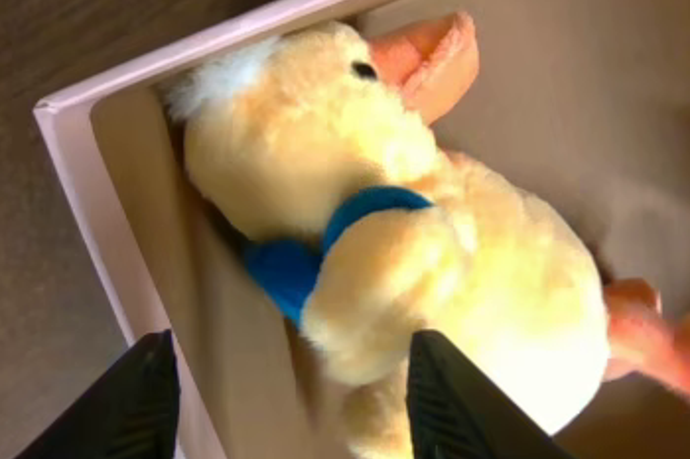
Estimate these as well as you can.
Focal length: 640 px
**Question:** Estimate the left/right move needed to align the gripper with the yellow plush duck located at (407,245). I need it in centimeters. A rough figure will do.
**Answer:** Just about 2 cm to the right.

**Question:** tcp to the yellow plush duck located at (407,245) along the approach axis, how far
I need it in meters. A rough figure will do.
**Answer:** The yellow plush duck located at (407,245): 0.02 m.

